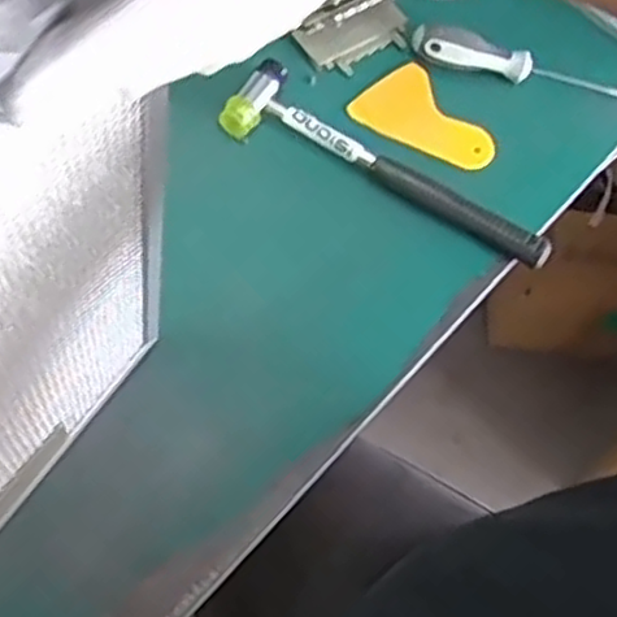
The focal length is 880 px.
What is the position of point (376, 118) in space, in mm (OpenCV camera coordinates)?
(48, -138, 653)

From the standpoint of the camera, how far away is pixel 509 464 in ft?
4.301

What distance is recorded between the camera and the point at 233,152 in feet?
2.084

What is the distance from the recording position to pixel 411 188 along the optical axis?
618mm

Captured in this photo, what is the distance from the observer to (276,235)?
2.102ft

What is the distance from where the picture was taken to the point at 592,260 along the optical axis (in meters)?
1.237

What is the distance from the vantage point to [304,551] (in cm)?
72.1

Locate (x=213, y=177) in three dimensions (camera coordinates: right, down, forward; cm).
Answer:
(-7.0, -9.4, 63.5)

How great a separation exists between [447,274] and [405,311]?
38 mm

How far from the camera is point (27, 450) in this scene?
1.485ft

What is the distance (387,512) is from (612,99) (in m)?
0.363

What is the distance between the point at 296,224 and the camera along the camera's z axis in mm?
640

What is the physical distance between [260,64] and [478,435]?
0.833 meters

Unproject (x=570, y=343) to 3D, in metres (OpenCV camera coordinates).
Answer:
(0.390, 0.054, 1.350)

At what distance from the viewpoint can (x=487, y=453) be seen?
1321mm
